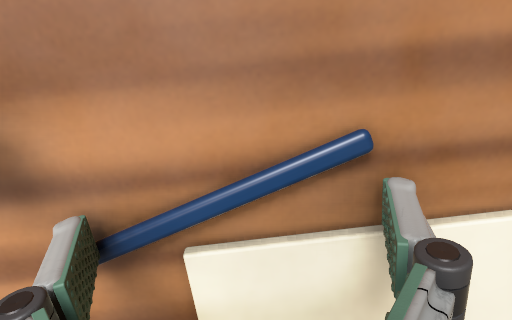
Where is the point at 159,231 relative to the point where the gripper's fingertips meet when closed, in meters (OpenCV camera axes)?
(-0.037, 0.006, 0.001)

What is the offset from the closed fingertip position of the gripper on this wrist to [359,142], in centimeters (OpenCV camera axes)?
(5.4, -3.5, -1.2)

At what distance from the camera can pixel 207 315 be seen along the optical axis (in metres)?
0.177

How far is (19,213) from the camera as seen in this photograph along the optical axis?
15.9cm

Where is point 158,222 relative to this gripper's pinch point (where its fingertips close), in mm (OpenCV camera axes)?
(-37, 2, 0)

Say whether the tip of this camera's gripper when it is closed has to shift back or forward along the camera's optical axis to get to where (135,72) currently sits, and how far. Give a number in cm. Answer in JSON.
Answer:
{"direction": "back", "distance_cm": 1.9}

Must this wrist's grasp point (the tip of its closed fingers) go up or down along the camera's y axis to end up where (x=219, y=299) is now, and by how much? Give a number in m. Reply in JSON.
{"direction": "down", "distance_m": 0.046}

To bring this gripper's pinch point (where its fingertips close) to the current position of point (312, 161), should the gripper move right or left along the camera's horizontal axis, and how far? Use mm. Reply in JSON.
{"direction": "right", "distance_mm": 34}

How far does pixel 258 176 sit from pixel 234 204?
0.018 meters

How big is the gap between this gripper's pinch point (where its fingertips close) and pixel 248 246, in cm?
1.8

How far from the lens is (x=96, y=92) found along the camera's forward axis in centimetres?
14.0

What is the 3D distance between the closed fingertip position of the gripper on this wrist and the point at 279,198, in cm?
2.3

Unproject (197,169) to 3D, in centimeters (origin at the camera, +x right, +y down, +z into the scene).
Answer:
(-2.8, 0.4, 15.4)

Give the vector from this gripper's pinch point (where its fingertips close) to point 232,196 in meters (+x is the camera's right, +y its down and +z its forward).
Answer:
(-0.002, -0.011, -0.004)

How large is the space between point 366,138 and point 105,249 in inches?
5.27

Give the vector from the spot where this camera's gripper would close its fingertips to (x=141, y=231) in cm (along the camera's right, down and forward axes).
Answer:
(-4.6, 0.6, 0.1)

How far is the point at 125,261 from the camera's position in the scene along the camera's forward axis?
17.2cm

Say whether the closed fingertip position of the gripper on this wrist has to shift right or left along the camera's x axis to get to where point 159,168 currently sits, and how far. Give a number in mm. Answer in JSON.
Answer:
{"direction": "left", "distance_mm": 36}

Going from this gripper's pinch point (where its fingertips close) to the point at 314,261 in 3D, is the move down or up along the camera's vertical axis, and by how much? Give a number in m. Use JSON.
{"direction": "down", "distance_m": 0.024}
